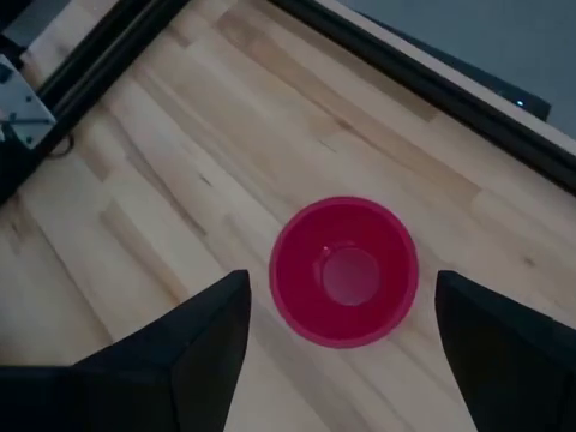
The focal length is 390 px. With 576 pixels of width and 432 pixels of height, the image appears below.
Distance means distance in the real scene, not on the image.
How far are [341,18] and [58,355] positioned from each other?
46.5 cm

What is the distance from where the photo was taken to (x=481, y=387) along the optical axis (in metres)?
0.080

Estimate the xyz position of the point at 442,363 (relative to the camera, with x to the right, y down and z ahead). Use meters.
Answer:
(0.121, 0.116, 0.300)

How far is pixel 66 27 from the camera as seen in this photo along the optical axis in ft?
1.872

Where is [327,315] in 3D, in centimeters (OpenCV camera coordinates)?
(3.3, 8.2, 32.3)

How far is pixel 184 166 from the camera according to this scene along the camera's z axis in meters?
0.438

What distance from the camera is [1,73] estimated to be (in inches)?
20.96

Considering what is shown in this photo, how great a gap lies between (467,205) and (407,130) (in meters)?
0.091

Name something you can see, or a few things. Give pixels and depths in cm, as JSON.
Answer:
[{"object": "bowl", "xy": [343, 273], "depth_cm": 34.4}]

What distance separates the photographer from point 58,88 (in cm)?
51.7

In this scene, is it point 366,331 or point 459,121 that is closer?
point 366,331

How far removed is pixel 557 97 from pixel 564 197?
3.540 feet

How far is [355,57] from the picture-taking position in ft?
1.332

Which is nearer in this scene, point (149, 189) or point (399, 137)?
point (399, 137)

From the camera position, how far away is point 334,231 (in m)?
0.335

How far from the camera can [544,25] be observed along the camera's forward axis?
120.5 cm

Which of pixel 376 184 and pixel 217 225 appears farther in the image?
pixel 217 225

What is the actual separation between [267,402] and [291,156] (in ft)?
0.754
